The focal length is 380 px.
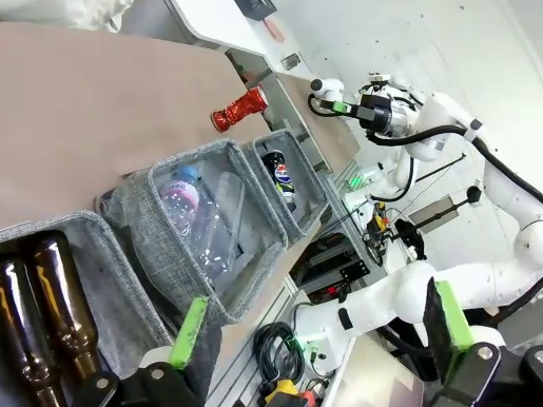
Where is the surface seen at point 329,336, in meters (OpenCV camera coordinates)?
(0.150, 0.339, 0.928)

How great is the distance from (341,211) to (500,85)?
1.799 meters

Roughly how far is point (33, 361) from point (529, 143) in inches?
131.04

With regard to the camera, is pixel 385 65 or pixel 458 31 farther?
pixel 385 65

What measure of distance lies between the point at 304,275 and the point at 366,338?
1325mm

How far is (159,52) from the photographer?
0.769 metres

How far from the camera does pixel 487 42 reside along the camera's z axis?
8.170 feet

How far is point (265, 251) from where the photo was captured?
2.219ft

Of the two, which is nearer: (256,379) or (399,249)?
(256,379)

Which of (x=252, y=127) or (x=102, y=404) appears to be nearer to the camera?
(x=102, y=404)

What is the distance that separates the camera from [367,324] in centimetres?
89.5

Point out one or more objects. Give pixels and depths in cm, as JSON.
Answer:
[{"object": "red can", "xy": [237, 110], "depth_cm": 81.1}]

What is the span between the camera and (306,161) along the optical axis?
98.0 centimetres

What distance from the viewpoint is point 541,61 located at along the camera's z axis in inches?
92.14

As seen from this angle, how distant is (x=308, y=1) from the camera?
9.468 feet

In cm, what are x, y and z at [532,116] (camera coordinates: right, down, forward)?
(210.5, -68.0, 250.9)

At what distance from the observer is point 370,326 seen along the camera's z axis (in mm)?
898

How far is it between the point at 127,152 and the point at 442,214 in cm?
284.8
